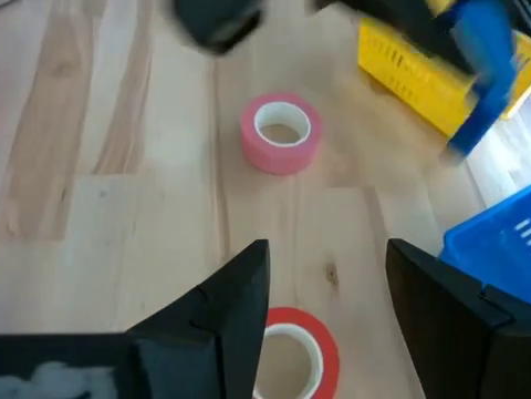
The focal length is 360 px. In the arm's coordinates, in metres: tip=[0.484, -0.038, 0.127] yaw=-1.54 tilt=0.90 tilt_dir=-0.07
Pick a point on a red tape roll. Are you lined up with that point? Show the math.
Red tape roll: pixel (295, 354)
Spot straight below the gripper: (296, 330)
Offset right in the picture ≈ 0.003 m
Offset up in the picture ≈ -0.009 m
Picture right, in the arm's axes = (cos(yaw), sin(yaw)) = (cos(-1.54), sin(-1.54)) = (0.031, -1.000)
Picture up, in the arm's axes = (-sin(yaw), cos(yaw)) = (1.000, 0.031)
Move = offset right * picture right + offset up * picture up = 0.003 * (0.031, -1.000) + (-0.009) * (1.000, 0.031) = (-0.009, -0.003) m
Goal = tip + move = (0.484, -0.038) + (-0.009, -0.003) = (0.475, -0.041) m
Distance to move = sqrt((-0.009)^2 + (-0.003)^2) = 0.009 m
Lined up (within 0.02 m)? 0.009 < 0.02, so yes
